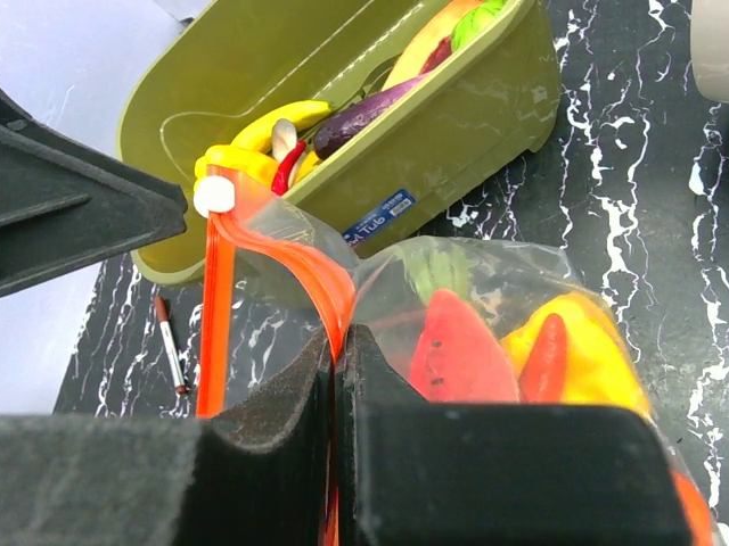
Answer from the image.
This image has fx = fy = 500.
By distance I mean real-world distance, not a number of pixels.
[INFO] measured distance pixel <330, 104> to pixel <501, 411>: 546 mm
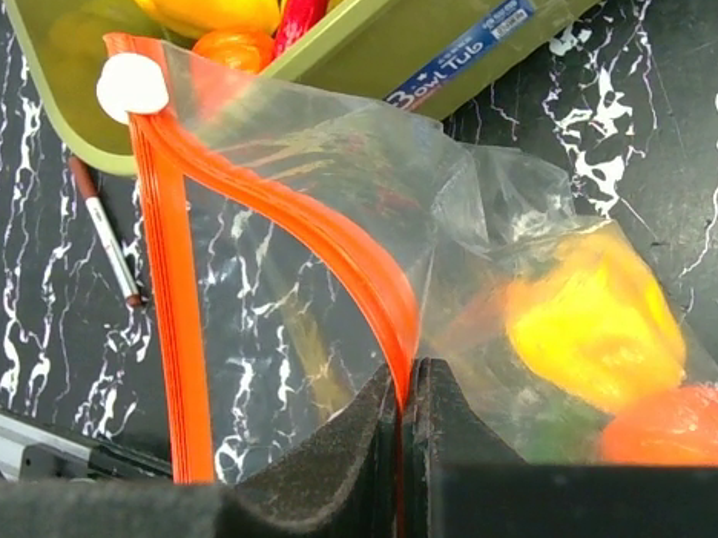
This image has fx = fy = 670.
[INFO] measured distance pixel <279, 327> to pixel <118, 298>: 156 mm
